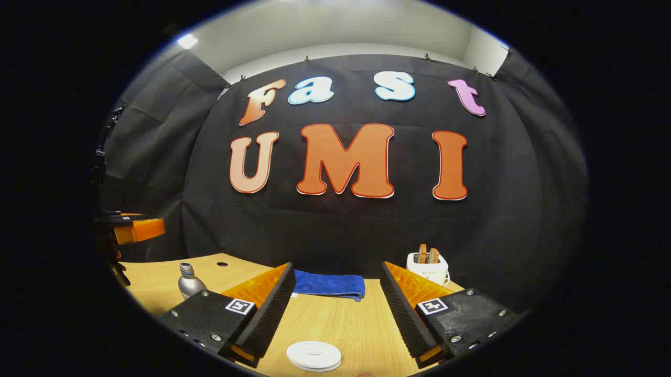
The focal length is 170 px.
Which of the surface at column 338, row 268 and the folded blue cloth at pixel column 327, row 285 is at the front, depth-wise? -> the folded blue cloth at pixel column 327, row 285
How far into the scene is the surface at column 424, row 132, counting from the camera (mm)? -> ~554 millimetres
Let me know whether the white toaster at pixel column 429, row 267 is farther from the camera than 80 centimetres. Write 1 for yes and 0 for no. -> 0
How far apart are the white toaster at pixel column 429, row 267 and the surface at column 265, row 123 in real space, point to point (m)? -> ~0.944 metres
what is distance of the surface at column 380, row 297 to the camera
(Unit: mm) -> ~451 millimetres
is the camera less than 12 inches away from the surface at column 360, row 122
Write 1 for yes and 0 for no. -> 0
